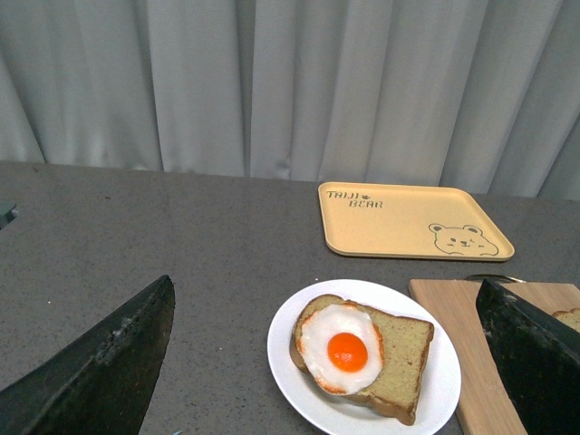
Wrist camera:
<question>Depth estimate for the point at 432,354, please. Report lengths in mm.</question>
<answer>384 mm</answer>
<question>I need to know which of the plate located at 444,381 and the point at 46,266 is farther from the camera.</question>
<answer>the point at 46,266</answer>
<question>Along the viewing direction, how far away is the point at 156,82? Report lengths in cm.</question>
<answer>66.3 cm</answer>
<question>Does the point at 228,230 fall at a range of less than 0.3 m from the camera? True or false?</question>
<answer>false</answer>
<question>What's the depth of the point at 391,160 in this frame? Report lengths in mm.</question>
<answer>735 mm</answer>
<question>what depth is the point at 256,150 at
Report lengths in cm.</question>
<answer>73.0 cm</answer>
